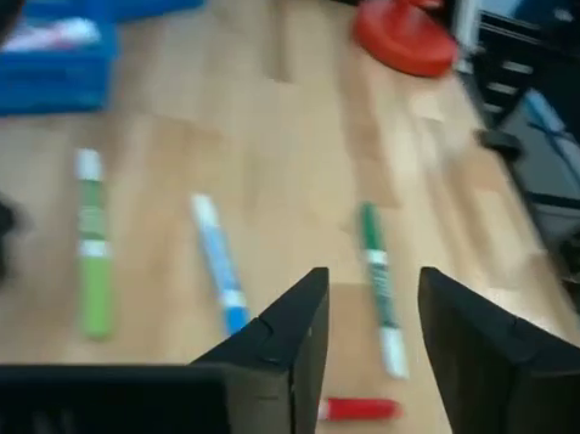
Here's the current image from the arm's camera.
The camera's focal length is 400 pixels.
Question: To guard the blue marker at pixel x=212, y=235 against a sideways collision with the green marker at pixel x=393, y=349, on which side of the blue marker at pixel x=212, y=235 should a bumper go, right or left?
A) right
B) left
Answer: A) right

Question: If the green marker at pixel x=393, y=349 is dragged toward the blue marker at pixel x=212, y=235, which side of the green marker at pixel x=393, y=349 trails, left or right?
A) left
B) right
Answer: B) right

